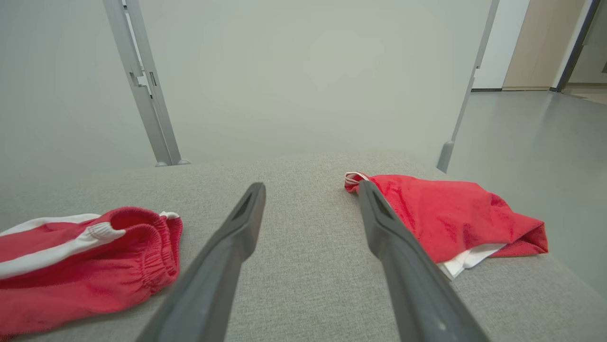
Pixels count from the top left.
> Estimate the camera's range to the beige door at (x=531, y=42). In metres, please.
about 2.81 m
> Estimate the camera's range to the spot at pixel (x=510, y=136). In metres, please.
about 2.16 m
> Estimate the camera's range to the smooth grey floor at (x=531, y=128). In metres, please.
about 2.32 m
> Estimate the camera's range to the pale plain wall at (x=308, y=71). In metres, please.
about 0.68 m
